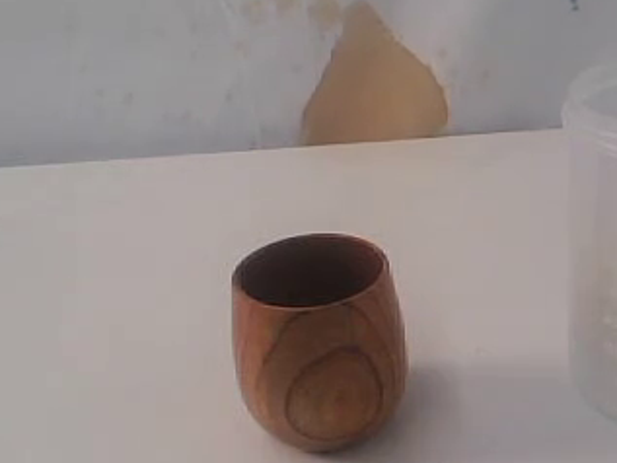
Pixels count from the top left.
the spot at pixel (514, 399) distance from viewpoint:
426 mm
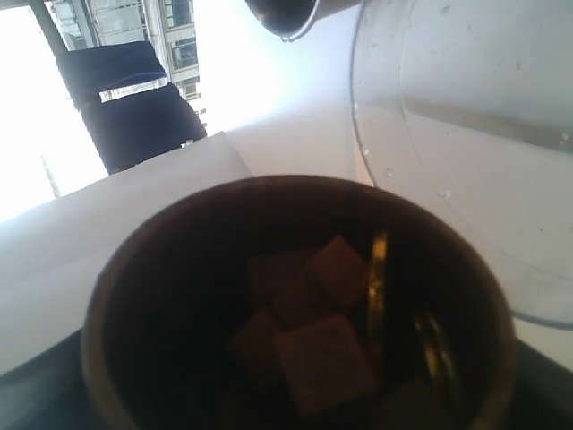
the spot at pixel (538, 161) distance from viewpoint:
146 mm
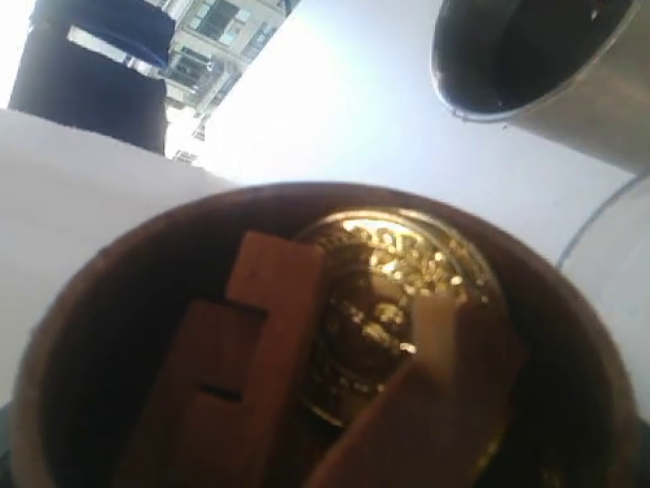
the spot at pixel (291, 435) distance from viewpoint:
84 mm
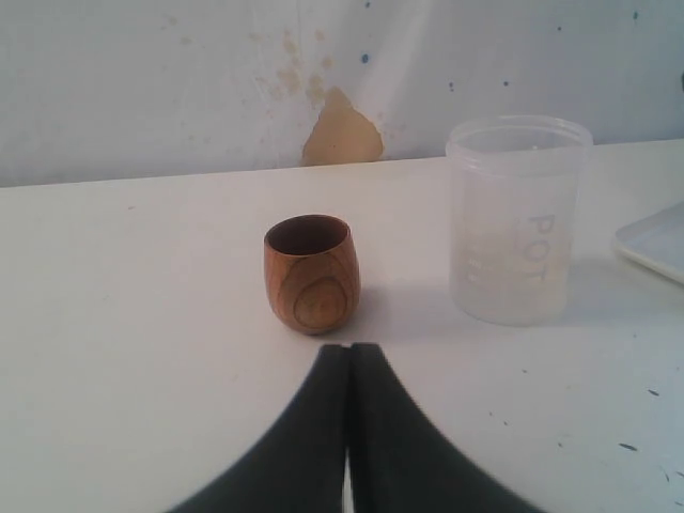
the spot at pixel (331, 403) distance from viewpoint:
88 mm
